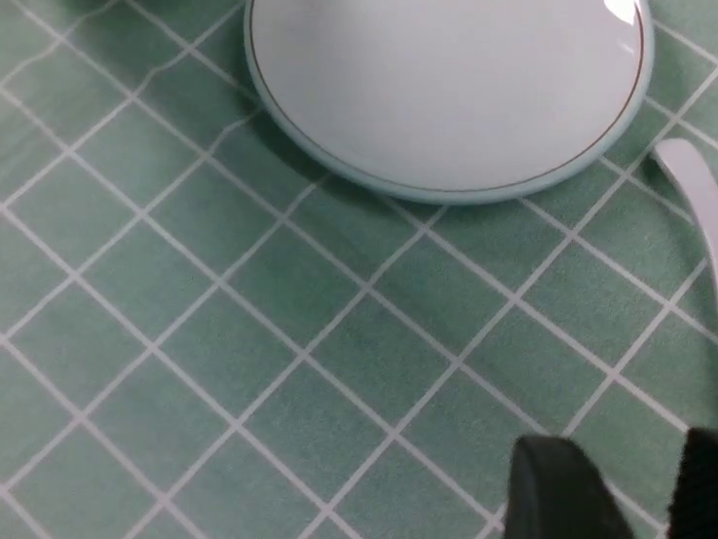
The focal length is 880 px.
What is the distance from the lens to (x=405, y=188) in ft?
1.219

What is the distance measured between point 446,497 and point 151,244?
0.161m

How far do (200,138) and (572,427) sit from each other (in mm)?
203

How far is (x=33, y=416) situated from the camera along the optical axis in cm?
34.4

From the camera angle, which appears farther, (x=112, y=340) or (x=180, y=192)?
(x=180, y=192)

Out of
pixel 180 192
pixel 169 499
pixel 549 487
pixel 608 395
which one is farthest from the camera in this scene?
pixel 180 192

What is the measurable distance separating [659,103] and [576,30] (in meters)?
0.051

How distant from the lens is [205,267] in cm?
37.4

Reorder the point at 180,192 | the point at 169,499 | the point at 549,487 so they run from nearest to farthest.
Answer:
the point at 549,487 → the point at 169,499 → the point at 180,192

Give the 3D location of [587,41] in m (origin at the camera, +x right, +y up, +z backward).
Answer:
(0.105, 0.105, -0.416)

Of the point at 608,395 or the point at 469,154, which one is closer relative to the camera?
the point at 608,395

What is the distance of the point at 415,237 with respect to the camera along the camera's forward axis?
38.4cm

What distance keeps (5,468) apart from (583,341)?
0.235 m

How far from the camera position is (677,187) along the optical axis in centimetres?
39.0

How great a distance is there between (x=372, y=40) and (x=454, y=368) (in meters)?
0.160

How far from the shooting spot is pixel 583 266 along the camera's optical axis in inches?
15.07

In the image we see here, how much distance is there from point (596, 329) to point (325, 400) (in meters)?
0.116

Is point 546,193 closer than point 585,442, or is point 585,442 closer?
point 585,442

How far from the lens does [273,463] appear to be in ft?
1.121

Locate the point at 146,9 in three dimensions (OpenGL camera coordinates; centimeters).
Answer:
(-10.4, 12.7, -42.8)

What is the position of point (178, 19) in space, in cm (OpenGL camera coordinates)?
(-8.8, 12.2, -42.6)

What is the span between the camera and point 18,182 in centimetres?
38.6

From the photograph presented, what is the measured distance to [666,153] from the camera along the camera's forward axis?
15.53 inches
